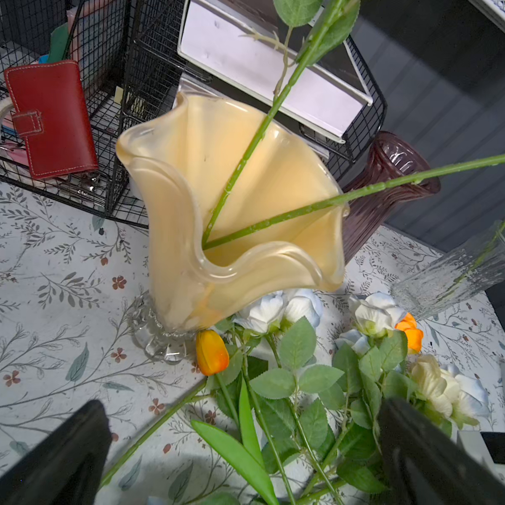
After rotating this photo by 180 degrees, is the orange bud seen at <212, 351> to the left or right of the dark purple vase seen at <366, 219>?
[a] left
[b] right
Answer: [b] right
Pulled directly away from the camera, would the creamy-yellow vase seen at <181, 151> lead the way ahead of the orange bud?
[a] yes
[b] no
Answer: [b] no
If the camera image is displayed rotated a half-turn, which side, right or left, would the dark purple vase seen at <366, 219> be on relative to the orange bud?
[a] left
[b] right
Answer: [a] left
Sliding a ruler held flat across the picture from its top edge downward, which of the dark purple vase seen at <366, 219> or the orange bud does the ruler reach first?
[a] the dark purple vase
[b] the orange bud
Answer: [a] the dark purple vase
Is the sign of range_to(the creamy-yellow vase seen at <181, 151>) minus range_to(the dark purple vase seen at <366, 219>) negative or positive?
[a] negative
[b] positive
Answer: [a] negative
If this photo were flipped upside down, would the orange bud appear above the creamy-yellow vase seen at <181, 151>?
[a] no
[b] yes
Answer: [b] yes
